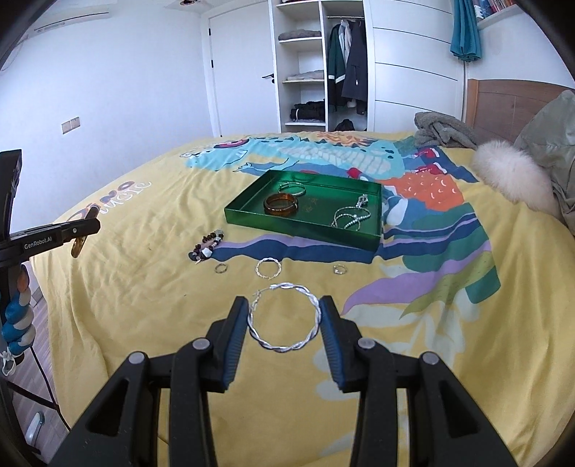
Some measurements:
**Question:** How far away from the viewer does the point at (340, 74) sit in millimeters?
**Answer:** 1361 millimeters

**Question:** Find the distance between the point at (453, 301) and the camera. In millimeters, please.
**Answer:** 225 millimeters

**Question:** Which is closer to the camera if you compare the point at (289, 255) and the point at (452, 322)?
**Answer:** the point at (452, 322)

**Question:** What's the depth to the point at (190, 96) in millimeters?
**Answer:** 2020 millimeters

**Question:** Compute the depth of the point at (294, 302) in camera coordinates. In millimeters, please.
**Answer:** 288 millimeters

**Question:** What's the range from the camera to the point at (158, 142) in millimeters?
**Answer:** 1832 millimeters

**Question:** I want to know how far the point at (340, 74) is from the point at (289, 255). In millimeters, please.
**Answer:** 1660 millimeters

